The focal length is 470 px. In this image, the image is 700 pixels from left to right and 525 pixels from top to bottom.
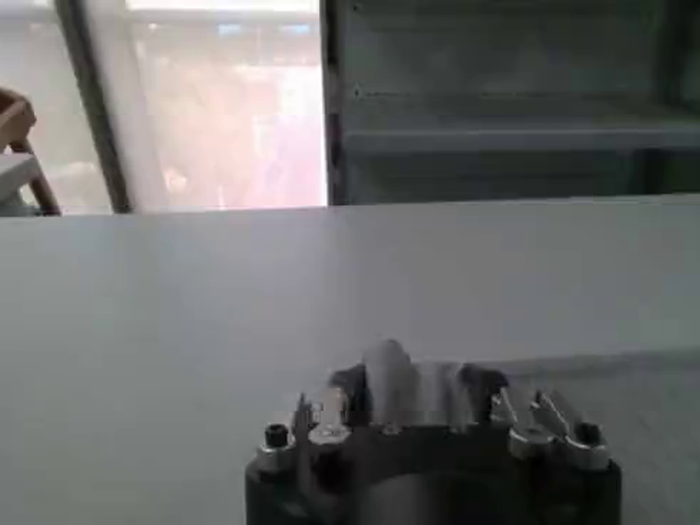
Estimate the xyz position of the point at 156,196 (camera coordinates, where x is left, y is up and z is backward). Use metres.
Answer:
(0.643, 0.221, -1.627)

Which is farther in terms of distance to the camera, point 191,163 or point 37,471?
point 191,163

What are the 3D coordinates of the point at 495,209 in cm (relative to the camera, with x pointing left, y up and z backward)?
(-12.2, 4.5, -38.5)

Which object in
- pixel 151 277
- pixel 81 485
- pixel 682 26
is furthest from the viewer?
pixel 682 26

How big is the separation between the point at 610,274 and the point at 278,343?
21.4 centimetres

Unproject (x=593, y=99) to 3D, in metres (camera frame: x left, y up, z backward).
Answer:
(-0.600, 0.402, -1.110)

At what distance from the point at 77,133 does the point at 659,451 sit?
1743mm

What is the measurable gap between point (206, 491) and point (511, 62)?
1.325m

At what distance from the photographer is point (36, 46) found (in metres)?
1.429

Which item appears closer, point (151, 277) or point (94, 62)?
point (151, 277)

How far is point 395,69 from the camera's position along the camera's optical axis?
1.235m

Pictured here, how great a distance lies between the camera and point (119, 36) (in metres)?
1.398

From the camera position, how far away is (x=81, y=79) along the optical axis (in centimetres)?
143.7

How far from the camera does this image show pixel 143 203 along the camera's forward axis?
1644 millimetres

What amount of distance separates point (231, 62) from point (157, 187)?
0.487m

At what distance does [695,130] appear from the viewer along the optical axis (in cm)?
92.5

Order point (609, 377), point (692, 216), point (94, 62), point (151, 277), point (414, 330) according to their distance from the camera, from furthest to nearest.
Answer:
point (94, 62) > point (692, 216) > point (151, 277) > point (414, 330) > point (609, 377)

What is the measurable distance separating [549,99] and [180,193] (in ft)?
3.863

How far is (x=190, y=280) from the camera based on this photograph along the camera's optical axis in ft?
0.982

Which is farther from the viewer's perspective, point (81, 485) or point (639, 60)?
point (639, 60)

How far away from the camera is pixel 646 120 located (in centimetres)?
92.8

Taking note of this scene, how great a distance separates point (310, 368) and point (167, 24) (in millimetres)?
1449

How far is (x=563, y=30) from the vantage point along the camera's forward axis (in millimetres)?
1203
